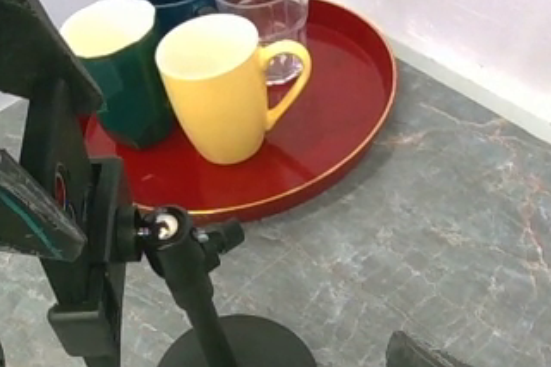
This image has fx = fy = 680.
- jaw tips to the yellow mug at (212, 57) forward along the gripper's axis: 14.5 in
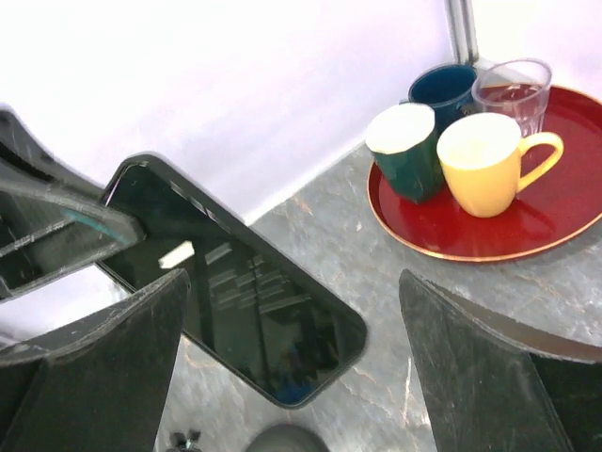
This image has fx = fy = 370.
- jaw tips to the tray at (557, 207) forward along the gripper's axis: 7.9 in
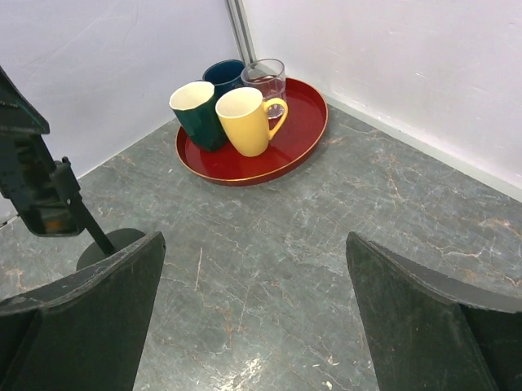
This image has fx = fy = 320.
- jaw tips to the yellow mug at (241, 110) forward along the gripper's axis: 14.4 in
